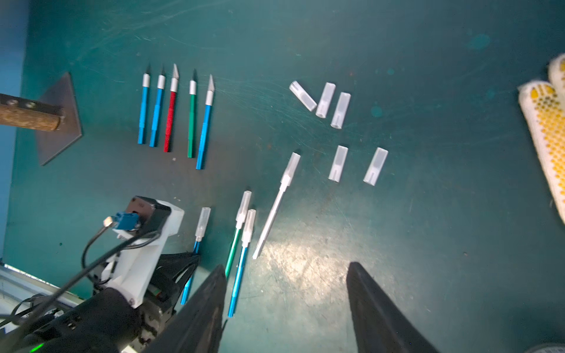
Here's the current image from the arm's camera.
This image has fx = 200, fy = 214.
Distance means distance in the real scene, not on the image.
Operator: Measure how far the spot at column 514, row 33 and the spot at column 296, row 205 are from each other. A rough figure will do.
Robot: about 28 centimetres
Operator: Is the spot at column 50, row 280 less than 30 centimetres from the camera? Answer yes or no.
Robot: no
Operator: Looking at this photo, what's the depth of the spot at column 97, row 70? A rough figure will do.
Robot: about 39 centimetres
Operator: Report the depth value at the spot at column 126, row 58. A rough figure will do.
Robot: about 37 centimetres
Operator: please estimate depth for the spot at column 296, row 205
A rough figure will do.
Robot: about 26 centimetres
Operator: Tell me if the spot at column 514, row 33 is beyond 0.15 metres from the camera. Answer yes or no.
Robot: yes
